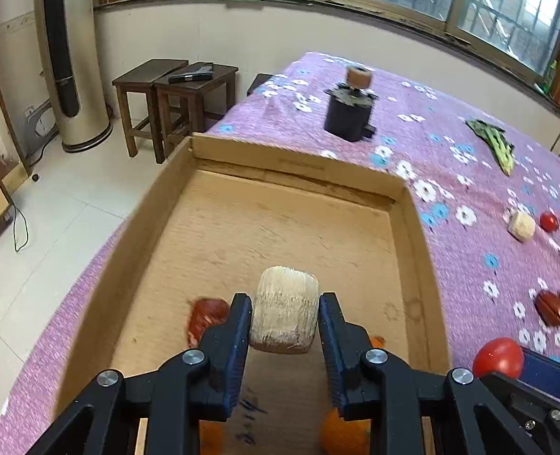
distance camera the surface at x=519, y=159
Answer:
44.1cm
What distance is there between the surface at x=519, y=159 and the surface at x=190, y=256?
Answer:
63.4cm
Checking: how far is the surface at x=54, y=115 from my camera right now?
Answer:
130.0cm
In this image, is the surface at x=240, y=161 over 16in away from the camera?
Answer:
no
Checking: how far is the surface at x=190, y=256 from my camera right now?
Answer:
19.9cm
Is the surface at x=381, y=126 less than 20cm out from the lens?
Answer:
no
